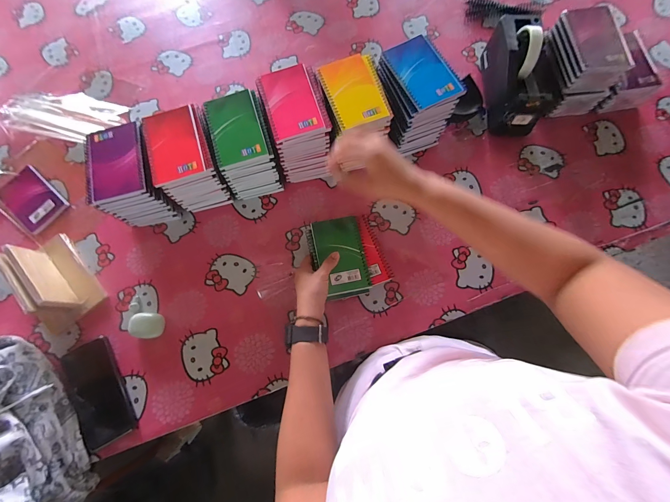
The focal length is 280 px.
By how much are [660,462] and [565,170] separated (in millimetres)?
556

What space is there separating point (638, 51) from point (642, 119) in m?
0.128

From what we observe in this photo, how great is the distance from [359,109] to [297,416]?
1.490 feet

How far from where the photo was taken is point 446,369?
30.0cm

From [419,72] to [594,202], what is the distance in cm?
41.5

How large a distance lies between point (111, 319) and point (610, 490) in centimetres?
64.4

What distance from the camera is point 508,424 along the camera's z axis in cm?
20.3

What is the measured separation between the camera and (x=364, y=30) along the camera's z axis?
2.131ft

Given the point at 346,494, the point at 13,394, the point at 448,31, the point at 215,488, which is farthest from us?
the point at 215,488

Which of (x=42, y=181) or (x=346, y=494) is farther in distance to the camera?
(x=42, y=181)

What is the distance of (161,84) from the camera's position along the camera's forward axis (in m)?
0.627

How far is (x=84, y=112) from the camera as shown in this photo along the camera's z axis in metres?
0.598

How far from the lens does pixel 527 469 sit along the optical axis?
179mm

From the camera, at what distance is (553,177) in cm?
55.1

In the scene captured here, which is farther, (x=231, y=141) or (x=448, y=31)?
(x=448, y=31)

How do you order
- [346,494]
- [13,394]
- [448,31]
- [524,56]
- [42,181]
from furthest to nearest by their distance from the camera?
1. [448,31]
2. [42,181]
3. [524,56]
4. [13,394]
5. [346,494]

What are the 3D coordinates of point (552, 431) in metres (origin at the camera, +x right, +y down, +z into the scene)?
(0.144, 0.120, 0.188)

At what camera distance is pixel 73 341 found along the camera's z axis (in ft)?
1.626

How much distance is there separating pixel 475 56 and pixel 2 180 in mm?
1018

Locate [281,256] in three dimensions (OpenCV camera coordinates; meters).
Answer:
(-0.099, 0.011, 0.524)

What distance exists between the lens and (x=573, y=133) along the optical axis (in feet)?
1.875

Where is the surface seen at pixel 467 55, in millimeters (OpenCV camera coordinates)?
(292, -432, 626)

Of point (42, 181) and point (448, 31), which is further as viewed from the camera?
point (448, 31)
